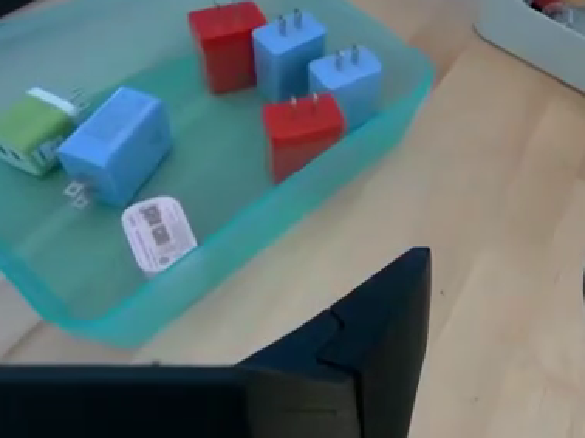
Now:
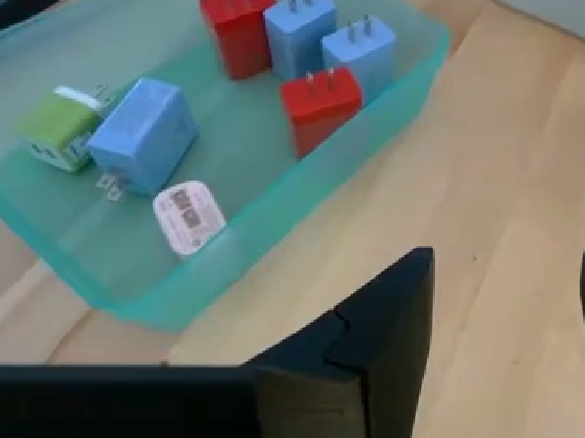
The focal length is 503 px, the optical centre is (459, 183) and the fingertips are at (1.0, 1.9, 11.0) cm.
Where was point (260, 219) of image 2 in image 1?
[232, 241]
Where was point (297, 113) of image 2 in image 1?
[278, 136]
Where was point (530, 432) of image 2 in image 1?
out of view
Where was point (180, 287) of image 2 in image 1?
[141, 305]
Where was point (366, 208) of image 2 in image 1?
[337, 234]
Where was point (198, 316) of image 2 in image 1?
[156, 335]
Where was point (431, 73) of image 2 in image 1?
[413, 105]
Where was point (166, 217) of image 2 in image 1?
[134, 232]
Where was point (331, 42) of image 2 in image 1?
[318, 68]
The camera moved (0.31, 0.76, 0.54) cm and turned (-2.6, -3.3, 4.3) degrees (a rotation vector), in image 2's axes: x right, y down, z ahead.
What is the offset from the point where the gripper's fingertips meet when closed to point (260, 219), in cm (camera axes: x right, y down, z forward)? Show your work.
Same point in image 1: (232, 241)
Lens distortion: small, but the point shifts too little to triangulate reliably
Depth by eye ≈ 27.1 cm
Right of the camera = (x − centre x) × depth / focal length = (260 − 459) × 27.1 / 503 = -10.7 cm
Down from the camera = (y − centre y) × depth / focal length = (219 − 183) × 27.1 / 503 = 1.9 cm
Offset = (right, down, depth) − fingertips = (-10.7, 1.9, 27.1) − (1.0, 1.9, 11.0) = (-11.7, 0.0, 16.1) cm
If I closed now, would that point be between the fingertips? no
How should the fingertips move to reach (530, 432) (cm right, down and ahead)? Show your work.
Same point in image 1: out of view, so can't triangulate
Depth by eye ≈ 27.6 cm
Right of the camera = (x − centre x) × depth / focal length = (530 − 459) × 27.6 / 503 = 3.9 cm
Down from the camera = (y − centre y) × depth / focal length = (432 − 183) × 27.6 / 503 = 13.7 cm
Offset = (right, down, depth) − fingertips = (3.9, 13.7, 27.6) − (1.0, 1.9, 11.0) = (2.9, 11.8, 16.6) cm
If I closed now, would that point be between the fingertips? no
